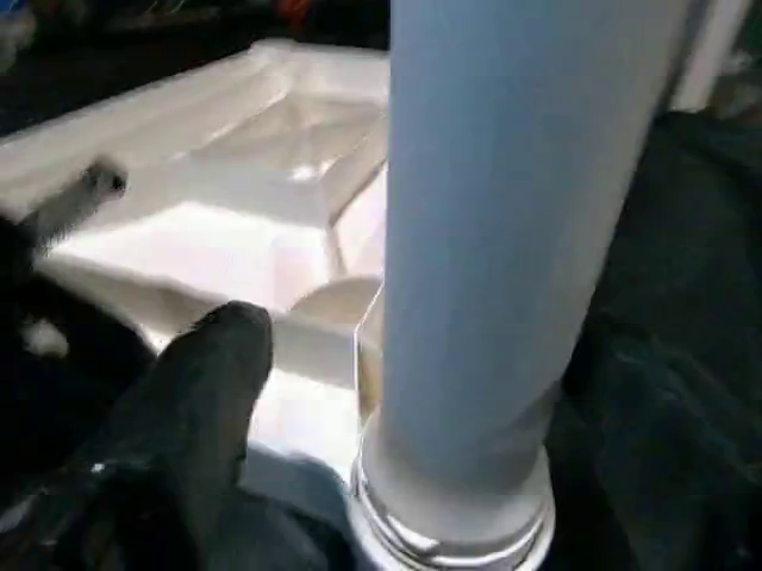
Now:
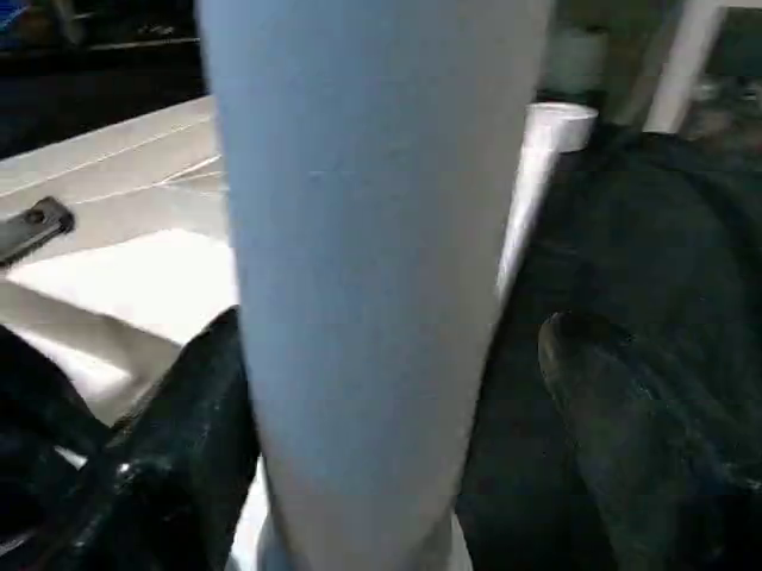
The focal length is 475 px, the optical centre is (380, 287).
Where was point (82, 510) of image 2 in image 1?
on the gripper
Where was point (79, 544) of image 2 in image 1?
on the gripper
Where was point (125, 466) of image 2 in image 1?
on the gripper
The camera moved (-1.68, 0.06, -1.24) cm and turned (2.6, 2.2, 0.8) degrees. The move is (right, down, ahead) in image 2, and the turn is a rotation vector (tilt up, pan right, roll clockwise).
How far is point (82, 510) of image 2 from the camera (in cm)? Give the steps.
In image 1: it moves with the camera, so can't triangulate
Depth by eye ≈ 5.6 cm
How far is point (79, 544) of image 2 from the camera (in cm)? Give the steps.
In image 1: it moves with the camera, so can't triangulate
Depth by eye ≈ 5.3 cm
